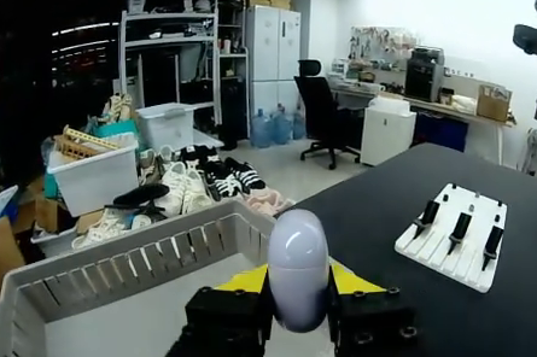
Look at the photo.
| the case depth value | 93 mm |
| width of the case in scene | 24 mm |
